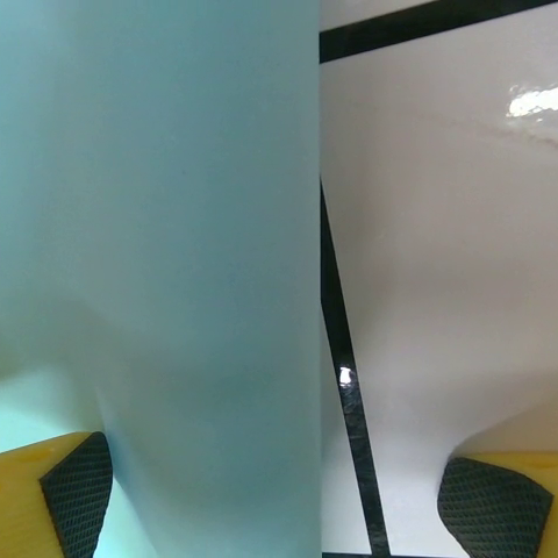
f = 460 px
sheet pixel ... (129, 233)
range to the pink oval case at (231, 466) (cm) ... can't see any pink oval case
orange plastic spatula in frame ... no
